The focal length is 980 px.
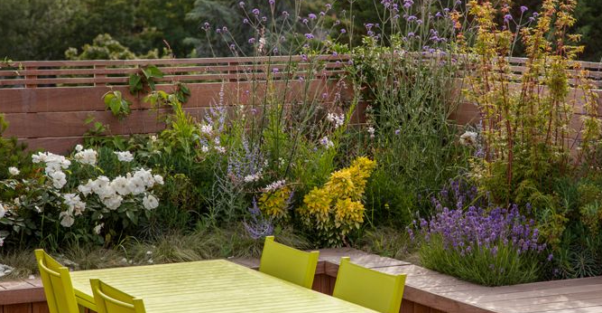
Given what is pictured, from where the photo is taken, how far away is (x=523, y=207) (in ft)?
20.0

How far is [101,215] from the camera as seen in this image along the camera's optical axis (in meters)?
6.04

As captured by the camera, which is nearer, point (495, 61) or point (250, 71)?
point (495, 61)

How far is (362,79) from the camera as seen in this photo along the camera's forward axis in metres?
7.88

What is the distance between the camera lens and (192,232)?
21.0ft

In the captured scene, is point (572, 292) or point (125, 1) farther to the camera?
point (125, 1)

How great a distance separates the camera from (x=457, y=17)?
6.99 m

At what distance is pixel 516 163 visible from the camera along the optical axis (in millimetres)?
6199

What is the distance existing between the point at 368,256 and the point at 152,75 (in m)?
2.53

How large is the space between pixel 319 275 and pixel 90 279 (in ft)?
8.62

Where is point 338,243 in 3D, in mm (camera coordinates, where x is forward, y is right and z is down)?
(6457, 244, 573)

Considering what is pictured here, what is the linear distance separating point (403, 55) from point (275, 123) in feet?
4.31

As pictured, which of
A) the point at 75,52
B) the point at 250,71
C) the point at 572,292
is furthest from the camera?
the point at 75,52

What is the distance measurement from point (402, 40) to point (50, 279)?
4.54 meters

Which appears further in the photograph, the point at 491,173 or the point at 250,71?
the point at 250,71

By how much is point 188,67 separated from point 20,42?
31.2 metres

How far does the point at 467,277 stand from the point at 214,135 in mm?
2247

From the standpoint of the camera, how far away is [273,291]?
4.03 meters

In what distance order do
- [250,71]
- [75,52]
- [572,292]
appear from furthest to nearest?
1. [75,52]
2. [250,71]
3. [572,292]

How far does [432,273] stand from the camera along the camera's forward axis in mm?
5690

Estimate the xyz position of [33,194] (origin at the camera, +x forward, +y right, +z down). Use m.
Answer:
(6.01, -1.64, 0.24)

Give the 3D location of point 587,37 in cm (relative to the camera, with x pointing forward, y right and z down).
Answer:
(2262, 660, -274)

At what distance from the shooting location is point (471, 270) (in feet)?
18.0
